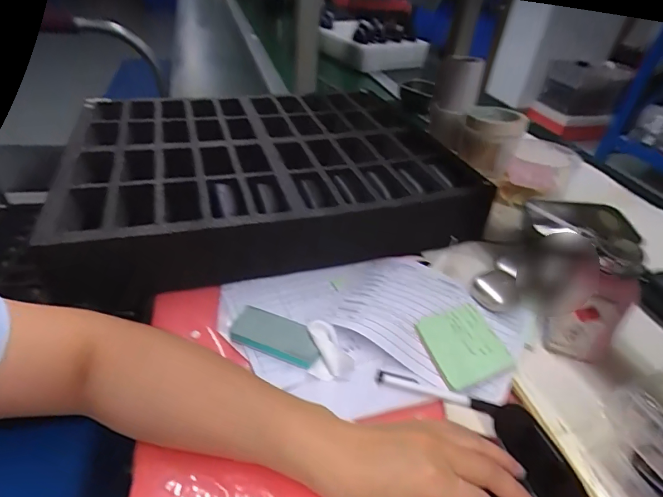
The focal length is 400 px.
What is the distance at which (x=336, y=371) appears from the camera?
39.1cm

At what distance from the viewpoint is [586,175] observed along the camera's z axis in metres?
0.76

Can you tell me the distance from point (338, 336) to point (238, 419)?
151 mm

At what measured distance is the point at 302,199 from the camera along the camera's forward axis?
496mm

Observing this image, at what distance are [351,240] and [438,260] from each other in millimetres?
142

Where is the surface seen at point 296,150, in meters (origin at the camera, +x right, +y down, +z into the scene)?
(-0.053, -0.149, 0.614)

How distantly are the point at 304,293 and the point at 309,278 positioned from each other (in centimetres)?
3.1

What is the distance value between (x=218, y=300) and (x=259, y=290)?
0.05 meters

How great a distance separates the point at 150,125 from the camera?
2.098 feet

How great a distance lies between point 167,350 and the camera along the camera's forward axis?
329 mm

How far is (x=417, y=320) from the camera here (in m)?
0.43

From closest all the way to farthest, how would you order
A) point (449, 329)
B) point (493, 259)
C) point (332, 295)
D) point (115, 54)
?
point (449, 329) → point (332, 295) → point (493, 259) → point (115, 54)

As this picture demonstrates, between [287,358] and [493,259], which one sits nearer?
[287,358]

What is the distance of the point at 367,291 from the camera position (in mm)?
474

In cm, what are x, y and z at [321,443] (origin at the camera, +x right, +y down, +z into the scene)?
(-0.7, 13.8, 28.4)

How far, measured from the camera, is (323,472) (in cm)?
27.7

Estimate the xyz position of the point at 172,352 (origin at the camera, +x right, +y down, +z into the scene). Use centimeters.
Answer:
(-12.9, 8.4, 32.8)

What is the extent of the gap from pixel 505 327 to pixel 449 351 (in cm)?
7.7

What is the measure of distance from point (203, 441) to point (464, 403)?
0.23 m

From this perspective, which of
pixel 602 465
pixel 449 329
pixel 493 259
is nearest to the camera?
pixel 602 465

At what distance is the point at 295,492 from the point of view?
30.3 cm

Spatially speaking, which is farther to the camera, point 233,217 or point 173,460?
point 233,217
